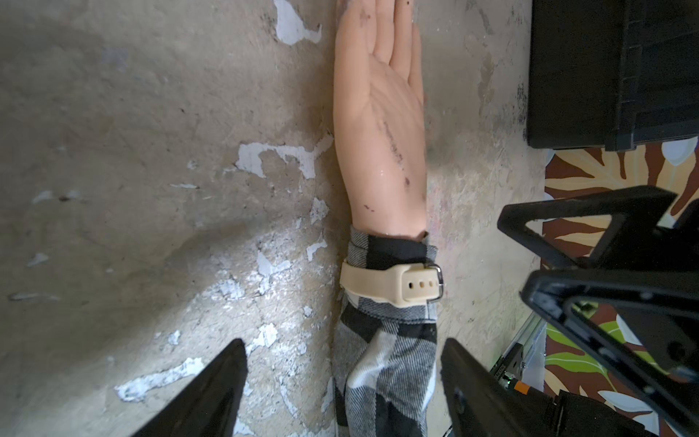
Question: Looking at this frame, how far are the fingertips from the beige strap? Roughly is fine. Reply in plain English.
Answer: The fingertips are 46mm from the beige strap.

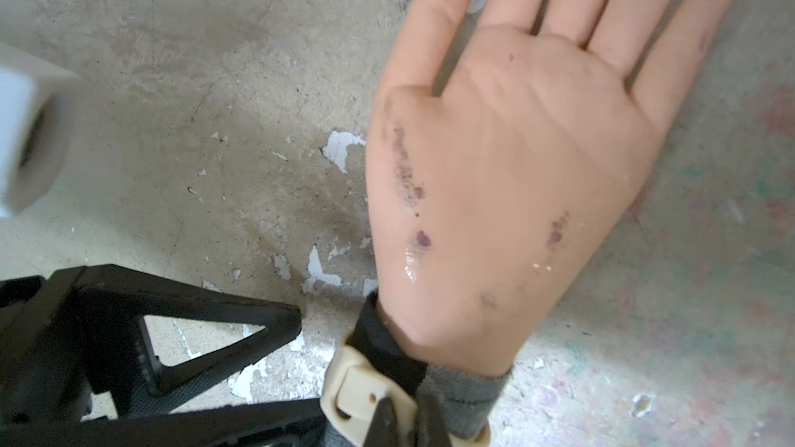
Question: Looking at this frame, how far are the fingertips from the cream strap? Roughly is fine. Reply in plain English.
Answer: The fingertips are 16mm from the cream strap.

